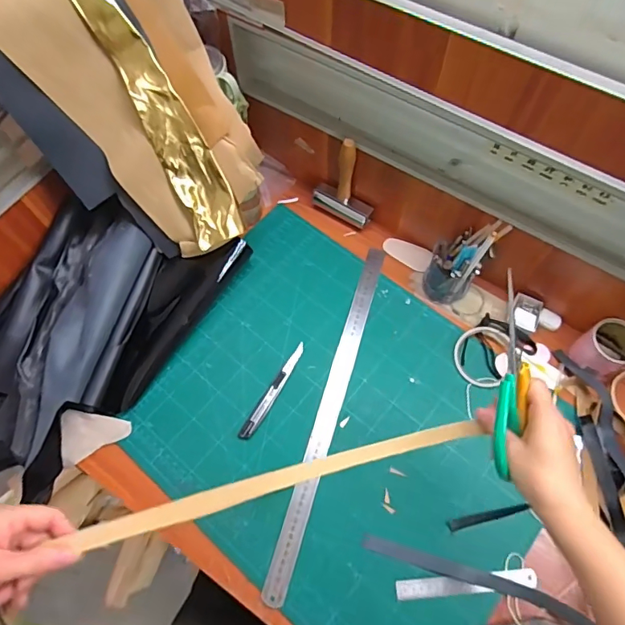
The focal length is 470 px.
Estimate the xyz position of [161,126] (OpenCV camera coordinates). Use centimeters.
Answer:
(-19.3, -23.8, 59.7)

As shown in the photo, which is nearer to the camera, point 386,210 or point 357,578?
point 357,578

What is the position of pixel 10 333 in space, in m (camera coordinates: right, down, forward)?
(-0.421, 0.030, 0.649)

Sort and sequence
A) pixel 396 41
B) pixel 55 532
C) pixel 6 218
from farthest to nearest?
pixel 6 218 > pixel 396 41 > pixel 55 532

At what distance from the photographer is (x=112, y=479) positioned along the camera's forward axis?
0.64m

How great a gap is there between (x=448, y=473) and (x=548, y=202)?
1.247ft

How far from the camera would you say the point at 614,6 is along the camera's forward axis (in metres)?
0.42

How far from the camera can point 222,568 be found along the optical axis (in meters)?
0.58

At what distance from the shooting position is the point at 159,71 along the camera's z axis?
576 mm

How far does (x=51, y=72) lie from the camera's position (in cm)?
54.8

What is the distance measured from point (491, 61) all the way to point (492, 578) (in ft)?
1.94

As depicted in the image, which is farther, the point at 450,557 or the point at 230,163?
the point at 230,163

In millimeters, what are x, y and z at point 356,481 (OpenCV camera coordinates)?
(58, 222, 612)

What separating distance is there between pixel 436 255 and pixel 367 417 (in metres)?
0.25

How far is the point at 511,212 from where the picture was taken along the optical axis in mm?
653

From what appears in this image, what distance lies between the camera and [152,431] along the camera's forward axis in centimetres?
64.7

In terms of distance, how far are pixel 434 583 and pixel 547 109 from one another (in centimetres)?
55.1

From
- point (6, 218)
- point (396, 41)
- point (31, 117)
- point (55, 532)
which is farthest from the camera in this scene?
point (6, 218)

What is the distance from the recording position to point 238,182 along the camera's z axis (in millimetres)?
658

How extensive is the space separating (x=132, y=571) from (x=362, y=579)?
725mm

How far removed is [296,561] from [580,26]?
0.65 m

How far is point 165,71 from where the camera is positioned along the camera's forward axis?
602 mm
